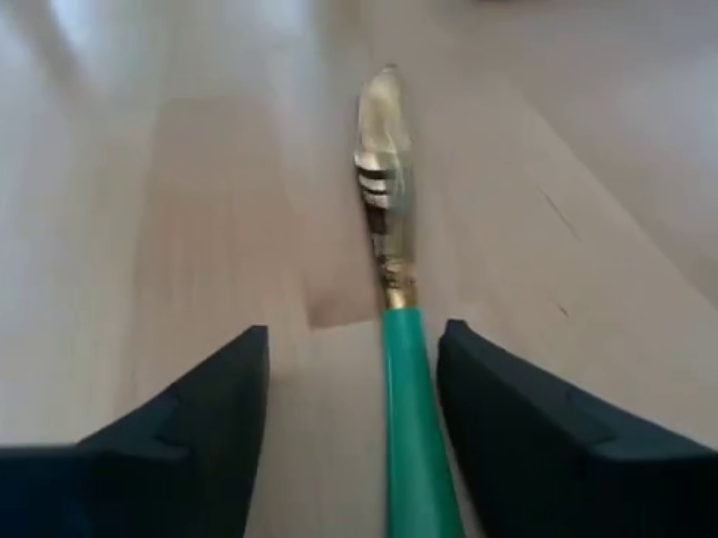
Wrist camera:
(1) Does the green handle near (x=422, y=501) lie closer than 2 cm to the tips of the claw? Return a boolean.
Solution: False
